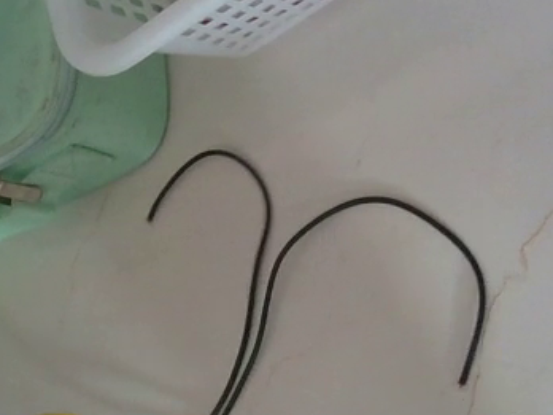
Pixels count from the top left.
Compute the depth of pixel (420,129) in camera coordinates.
~307 millimetres
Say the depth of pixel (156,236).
~385 millimetres
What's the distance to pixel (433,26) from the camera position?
~311 millimetres
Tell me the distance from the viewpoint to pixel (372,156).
~318 millimetres
